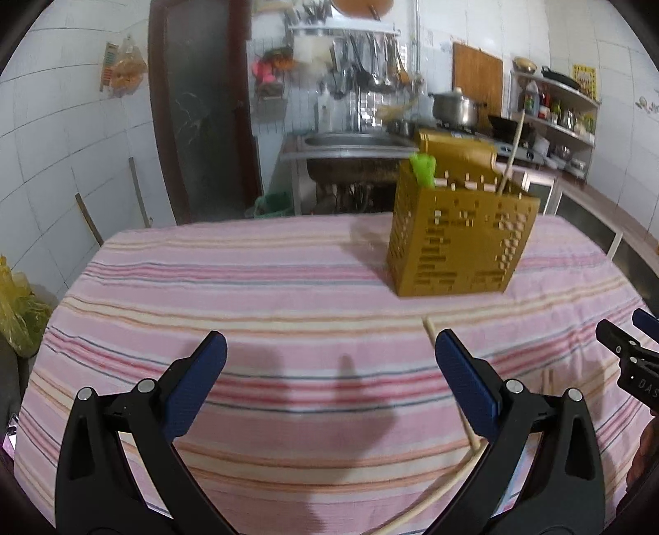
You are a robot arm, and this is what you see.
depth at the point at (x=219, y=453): 0.14 m
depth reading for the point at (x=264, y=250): 0.34 m
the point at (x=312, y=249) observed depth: 0.34 m
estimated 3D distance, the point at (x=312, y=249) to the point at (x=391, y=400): 0.22 m
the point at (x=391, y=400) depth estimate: 0.18 m
